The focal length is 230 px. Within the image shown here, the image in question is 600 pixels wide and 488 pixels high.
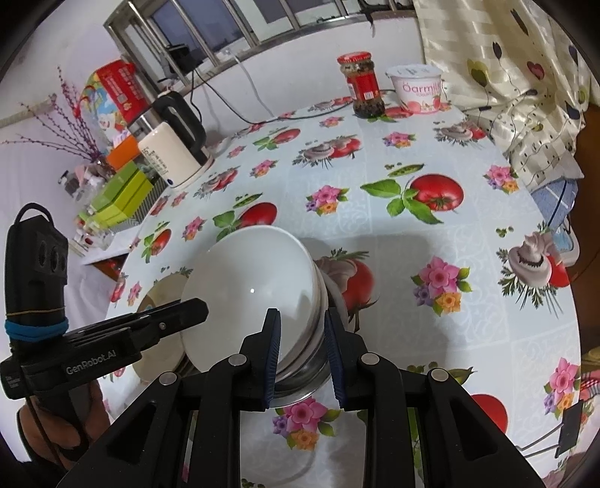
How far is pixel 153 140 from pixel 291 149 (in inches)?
13.21

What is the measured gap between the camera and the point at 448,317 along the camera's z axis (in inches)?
6.31

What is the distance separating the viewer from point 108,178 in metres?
0.734

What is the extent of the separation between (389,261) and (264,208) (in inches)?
7.81

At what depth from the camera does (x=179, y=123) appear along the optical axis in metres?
0.433

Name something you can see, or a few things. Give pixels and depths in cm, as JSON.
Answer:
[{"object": "steel bowl", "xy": [308, 372], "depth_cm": 14.9}]

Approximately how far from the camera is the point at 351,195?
0.280 m

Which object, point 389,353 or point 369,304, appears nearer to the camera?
point 389,353

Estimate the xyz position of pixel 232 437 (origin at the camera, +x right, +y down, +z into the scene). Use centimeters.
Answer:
(-1.8, 4.8, 4.5)

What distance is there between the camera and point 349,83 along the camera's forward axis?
1.106 ft

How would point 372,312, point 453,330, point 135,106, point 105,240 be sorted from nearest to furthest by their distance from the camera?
point 453,330 → point 372,312 → point 135,106 → point 105,240

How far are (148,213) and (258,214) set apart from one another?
1.514 ft

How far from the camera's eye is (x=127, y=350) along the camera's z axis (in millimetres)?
90

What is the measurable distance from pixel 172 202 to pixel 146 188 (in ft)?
0.679

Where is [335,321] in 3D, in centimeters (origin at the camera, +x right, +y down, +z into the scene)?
(1.7, 3.2, 10.7)

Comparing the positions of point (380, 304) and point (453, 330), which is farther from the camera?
point (380, 304)

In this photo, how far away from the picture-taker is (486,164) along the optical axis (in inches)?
8.66

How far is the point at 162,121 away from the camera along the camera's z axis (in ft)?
1.330
